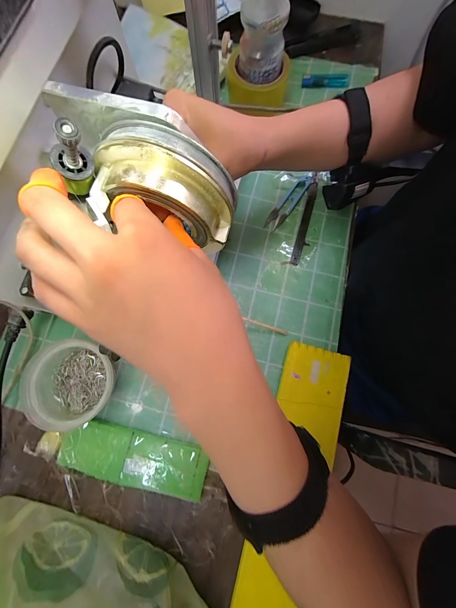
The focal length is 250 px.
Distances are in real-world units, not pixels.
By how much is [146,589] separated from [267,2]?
0.66 metres

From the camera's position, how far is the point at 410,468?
0.34 m

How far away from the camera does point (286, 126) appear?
0.25 m

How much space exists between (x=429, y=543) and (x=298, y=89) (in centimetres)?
60.1

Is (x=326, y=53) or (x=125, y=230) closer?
(x=125, y=230)

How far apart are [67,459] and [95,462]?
0.112 feet

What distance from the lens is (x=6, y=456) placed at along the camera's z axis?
310mm

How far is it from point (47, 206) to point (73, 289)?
4.4cm

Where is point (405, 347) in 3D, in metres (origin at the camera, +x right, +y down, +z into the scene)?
(0.249, 0.061, 0.347)

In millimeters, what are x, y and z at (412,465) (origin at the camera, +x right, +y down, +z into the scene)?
(255, 223, 342)

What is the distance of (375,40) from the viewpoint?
17.70 inches

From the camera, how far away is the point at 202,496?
11.86 inches

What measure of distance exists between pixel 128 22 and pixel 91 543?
75.3 cm

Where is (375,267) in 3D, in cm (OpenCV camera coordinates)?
(24.4, -6.0, 40.9)

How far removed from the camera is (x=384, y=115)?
27.5 cm

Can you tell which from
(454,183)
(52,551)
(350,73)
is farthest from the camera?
(350,73)

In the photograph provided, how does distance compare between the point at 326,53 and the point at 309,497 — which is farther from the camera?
the point at 326,53

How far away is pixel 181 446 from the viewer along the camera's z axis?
12.14 inches

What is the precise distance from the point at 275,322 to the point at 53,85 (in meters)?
0.31

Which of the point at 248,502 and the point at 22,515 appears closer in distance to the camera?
the point at 248,502

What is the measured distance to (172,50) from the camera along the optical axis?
1.353ft

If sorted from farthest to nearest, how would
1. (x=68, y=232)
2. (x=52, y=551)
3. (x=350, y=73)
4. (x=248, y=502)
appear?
(x=350, y=73)
(x=52, y=551)
(x=248, y=502)
(x=68, y=232)

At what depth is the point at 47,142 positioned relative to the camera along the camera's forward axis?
0.786 feet
